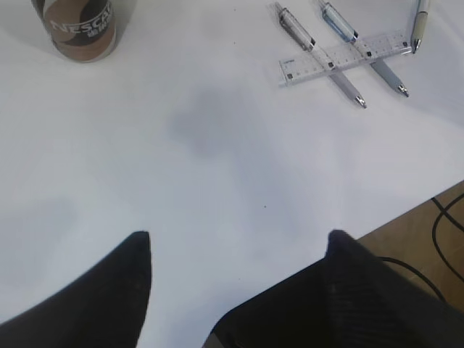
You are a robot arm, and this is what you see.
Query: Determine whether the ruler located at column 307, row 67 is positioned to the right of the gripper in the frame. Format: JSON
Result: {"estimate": true}
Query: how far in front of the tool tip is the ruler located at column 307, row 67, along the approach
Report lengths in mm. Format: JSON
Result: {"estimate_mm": 292}
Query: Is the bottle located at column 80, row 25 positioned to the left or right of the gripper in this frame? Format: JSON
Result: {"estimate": "left"}
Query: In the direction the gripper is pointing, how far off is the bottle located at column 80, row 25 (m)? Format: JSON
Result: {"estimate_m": 0.193}
